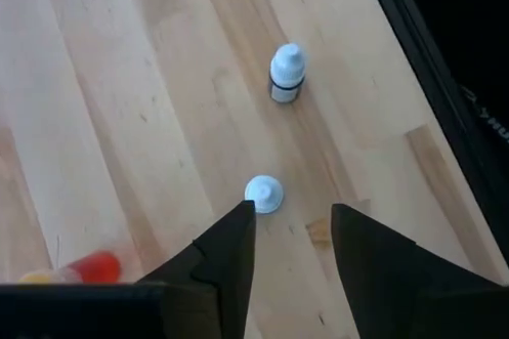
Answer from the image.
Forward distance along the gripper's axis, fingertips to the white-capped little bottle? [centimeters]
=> 3.1 cm
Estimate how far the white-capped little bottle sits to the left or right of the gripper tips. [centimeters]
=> 1.0 cm left
